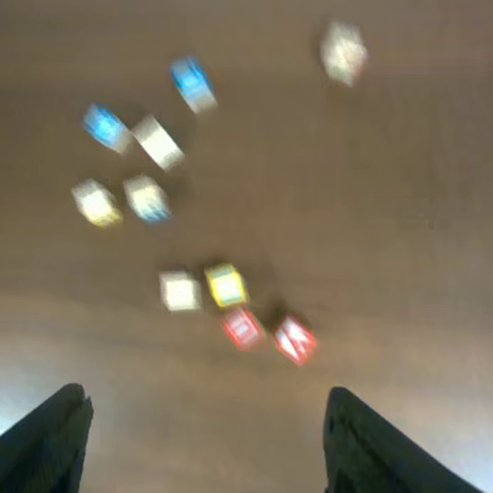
How wide should I open the fingers to get around the red-edged cube near (296, 341), in centimetres? A rough figure will do. Spell it out. Five centimetres
what depth is the red-edged cube near (296, 341) at
(in centimetres) A rough figure will do. Spell it out. Forty-four centimetres
